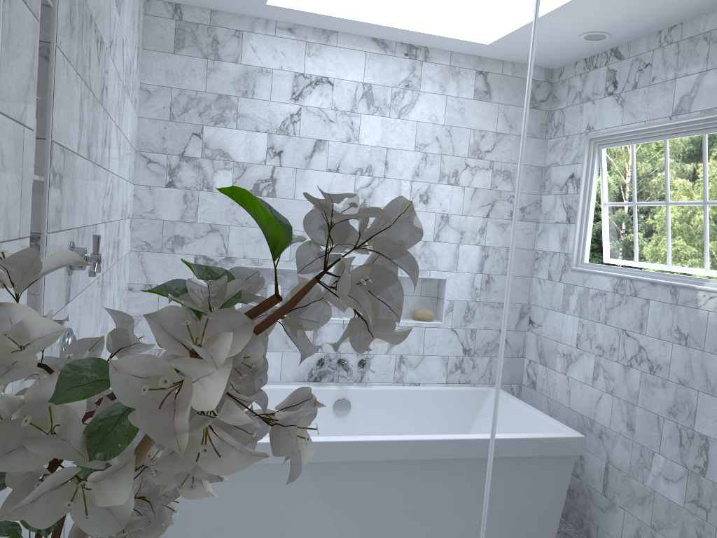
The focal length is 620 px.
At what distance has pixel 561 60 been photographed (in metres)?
5.62

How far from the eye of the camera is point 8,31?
384 centimetres

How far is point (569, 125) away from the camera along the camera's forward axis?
5.45 m

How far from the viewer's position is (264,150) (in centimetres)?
558

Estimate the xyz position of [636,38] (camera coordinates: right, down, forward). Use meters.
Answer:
(2.31, -1.92, 5.17)

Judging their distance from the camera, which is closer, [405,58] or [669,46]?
[669,46]

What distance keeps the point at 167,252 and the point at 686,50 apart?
14.7 ft

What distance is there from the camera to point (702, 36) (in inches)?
189

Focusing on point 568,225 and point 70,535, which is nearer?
point 70,535

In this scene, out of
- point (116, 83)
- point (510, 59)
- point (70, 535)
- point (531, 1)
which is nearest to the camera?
point (70, 535)

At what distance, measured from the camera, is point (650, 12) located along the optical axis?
4934mm

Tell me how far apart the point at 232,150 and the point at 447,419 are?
2.98 meters

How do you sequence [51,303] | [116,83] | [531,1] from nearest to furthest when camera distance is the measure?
1. [51,303]
2. [116,83]
3. [531,1]

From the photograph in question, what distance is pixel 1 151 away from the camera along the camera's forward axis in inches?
147

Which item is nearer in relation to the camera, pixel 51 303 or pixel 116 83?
pixel 51 303

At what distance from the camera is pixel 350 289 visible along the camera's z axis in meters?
0.38

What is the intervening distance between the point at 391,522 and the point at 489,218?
273 centimetres

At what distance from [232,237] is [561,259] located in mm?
2752

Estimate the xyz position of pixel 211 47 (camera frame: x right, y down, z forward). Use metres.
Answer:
(-1.35, -2.04, 5.73)

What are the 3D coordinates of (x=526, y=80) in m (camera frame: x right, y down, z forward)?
(1.55, -1.74, 5.74)

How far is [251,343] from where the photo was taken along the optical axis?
1.26 feet

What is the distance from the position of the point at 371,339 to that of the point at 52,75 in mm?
4399

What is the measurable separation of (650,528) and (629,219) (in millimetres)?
2332
